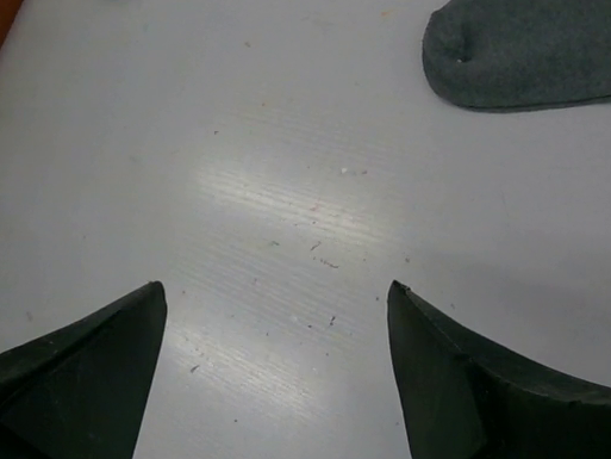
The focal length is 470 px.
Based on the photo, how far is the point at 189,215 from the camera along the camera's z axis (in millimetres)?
362

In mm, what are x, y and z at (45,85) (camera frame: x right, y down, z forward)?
(-245, -136, 433)

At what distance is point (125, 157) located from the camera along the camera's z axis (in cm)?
39.0

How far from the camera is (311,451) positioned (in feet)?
0.993

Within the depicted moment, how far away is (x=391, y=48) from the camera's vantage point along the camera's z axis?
0.339 m

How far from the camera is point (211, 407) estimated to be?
32.8 centimetres

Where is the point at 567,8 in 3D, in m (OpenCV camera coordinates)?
(0.166, -0.140, 0.302)

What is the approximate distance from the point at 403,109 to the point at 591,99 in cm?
11.4

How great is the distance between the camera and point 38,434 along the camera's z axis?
0.245 ft

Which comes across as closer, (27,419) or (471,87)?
(27,419)

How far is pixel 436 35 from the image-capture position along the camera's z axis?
0.313m

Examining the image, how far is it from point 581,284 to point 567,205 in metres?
0.048

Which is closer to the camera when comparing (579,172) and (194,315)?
(579,172)

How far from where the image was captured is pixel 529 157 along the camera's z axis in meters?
0.298

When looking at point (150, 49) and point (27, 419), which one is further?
point (150, 49)

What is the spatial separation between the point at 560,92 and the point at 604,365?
0.165 metres

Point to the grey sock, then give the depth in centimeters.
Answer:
(543,38), 30.0 centimeters

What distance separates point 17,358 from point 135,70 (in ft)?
1.215
